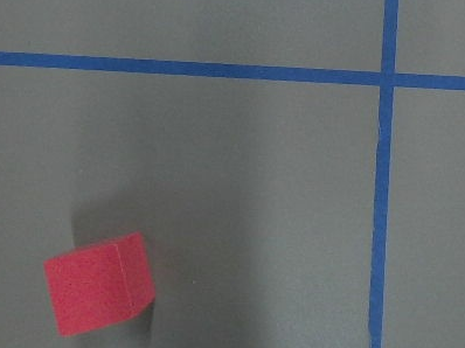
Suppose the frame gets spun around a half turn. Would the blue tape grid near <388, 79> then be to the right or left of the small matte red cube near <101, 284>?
left
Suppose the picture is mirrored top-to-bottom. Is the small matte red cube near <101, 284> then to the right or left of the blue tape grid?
left
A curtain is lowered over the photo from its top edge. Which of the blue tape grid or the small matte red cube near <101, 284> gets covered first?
the blue tape grid
